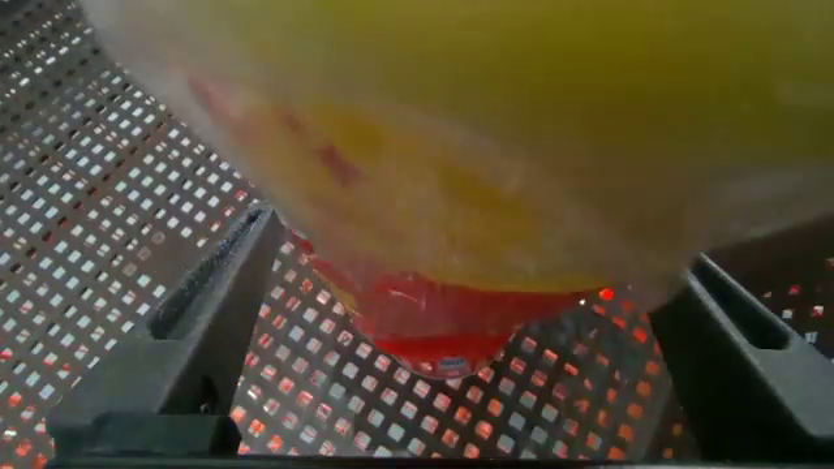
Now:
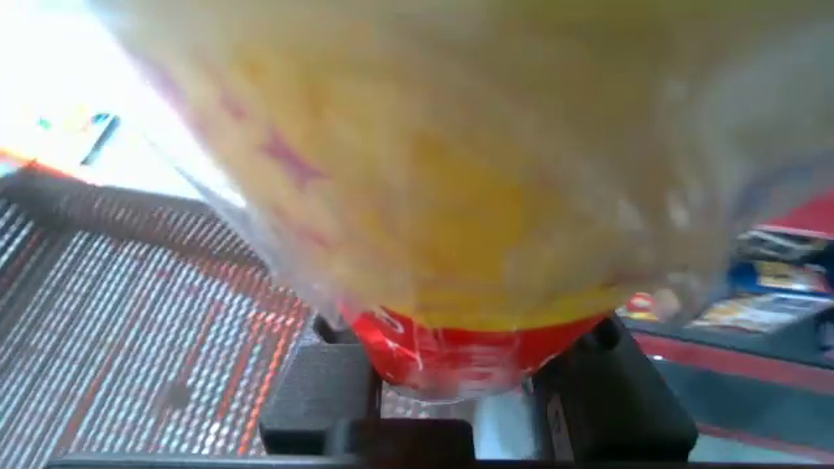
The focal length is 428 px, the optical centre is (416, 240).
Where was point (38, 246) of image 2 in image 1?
out of view
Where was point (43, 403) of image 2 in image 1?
out of view
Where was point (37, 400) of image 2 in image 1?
out of view
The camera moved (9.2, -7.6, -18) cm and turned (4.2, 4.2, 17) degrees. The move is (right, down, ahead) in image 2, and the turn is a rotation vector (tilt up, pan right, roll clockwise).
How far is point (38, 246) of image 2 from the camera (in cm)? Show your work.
In image 1: out of view, so can't triangulate
Estimated depth ≈ 46.0 cm
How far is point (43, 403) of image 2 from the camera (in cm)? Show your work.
In image 1: out of view, so can't triangulate
Estimated depth ≈ 40.3 cm
